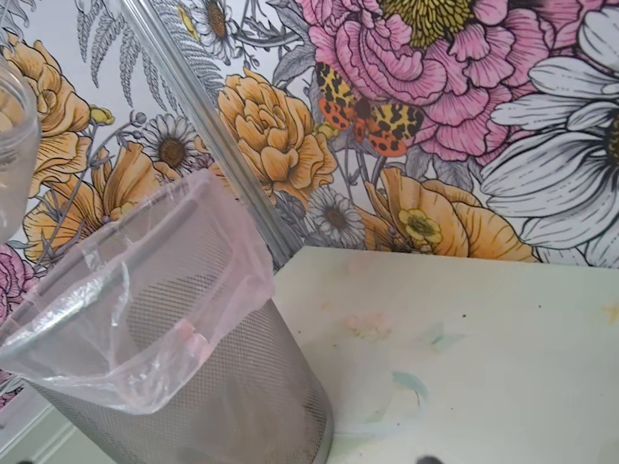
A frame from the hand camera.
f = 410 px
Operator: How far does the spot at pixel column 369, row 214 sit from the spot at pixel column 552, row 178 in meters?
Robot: Around 0.259 m
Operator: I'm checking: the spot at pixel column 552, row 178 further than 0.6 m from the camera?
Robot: No
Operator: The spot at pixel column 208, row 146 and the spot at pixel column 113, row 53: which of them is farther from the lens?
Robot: The spot at pixel column 208, row 146
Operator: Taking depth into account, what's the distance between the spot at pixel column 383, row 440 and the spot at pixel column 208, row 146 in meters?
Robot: Around 0.600 m
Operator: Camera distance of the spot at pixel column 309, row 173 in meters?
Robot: Around 0.712 m
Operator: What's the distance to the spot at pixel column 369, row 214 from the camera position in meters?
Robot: Around 0.673 m
